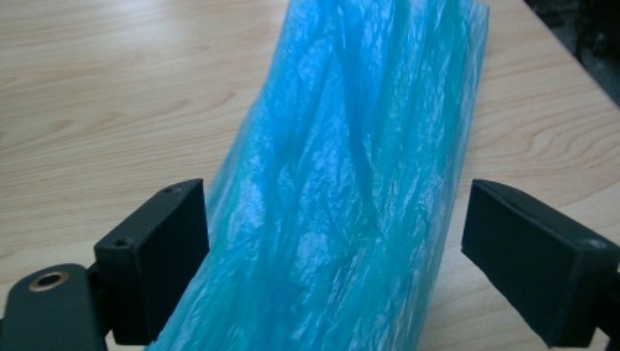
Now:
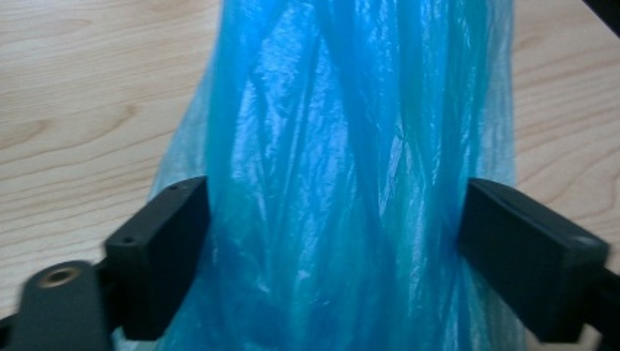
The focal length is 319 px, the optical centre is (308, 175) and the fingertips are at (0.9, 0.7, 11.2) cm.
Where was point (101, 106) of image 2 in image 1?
[215, 91]
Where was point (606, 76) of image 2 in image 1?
[545, 73]
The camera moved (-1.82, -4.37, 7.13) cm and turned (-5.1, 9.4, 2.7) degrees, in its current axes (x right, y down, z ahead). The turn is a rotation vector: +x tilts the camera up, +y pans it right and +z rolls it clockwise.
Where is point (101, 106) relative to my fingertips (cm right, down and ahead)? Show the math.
Same point in image 1: (215, 91)
Lens distortion: small
Without the rotation = (215, 91) rotated by (5.1, -9.4, -2.7) degrees = (146, 59)
Shift in y = 59 - 106 = -47 px
Pixels from centre = 59 - 175 = -116 px
Depth = (focal length * move down - pixels from centre * move ahead) / shift = (319 * (-4.37) - (-116) * 7.13) / (-47) = (-1394.03 - (-827.08)) / (-47) = -566.95 / (-47) = 12.1 cm
Right of the camera = (x - centre x) * depth / focal length = (101 - 308) * 12.1 / 319 = -7.9 cm
Down from the camera = (y - centre y) * depth / focal length = (106 - 175) * 12.1 / 319 = -2.6 cm
Offset = (right, down, depth) - fingertips = (-7.9, -2.6, 12.1) - (0.9, 0.7, 11.2) = (-8.8, -3.3, 0.9) cm
Between the fingers? no
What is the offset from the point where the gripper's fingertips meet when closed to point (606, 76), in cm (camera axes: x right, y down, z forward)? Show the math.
Same point in image 1: (545, 73)
Lens distortion: small
Without the rotation = (545, 73) rotated by (5.1, -9.4, -2.7) degrees = (473, 43)
Shift in x = 473 - 606 = -133 px
Pixels from centre = 473 - 308 = 165 px
Depth = (focal length * move right - pixels from centre * move ahead) / shift = (319 * (-1.82) - 165 * 7.13) / (-133) = (-580.58 - 1176.45) / (-133) = -1757.03 / (-133) = 13.2 cm
Right of the camera = (x - centre x) * depth / focal length = (606 - 308) * 13.2 / 319 = 12.3 cm
Down from the camera = (y - centre y) * depth / focal length = (76 - 175) * 13.2 / 319 = -4.1 cm
Offset = (right, down, depth) - fingertips = (12.3, -4.1, 13.2) - (0.9, 0.7, 11.2) = (11.4, -4.8, 2.0) cm
Between the fingers? no
